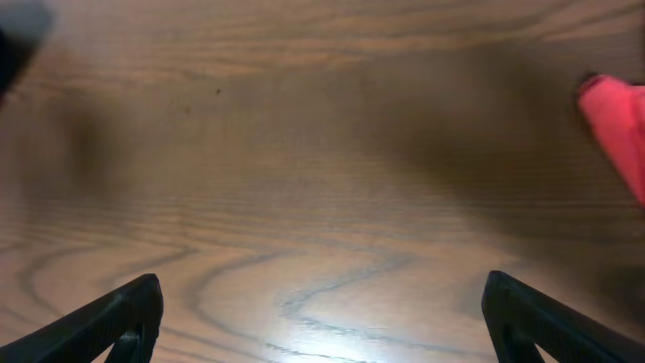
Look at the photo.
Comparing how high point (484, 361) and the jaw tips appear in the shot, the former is lower.
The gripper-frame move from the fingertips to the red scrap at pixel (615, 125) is 21 cm to the right, 1 cm up and 16 cm forward.
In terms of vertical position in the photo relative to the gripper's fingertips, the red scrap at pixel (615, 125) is further up.
